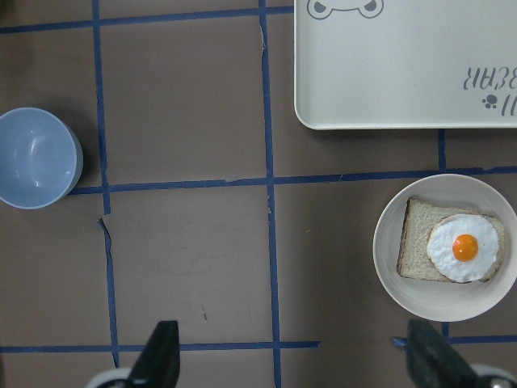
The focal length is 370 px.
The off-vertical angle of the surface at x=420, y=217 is 83 deg.
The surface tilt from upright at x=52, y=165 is 89 deg.
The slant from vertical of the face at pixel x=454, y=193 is 58 deg.
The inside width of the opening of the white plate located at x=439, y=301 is 19.4 centimetres.
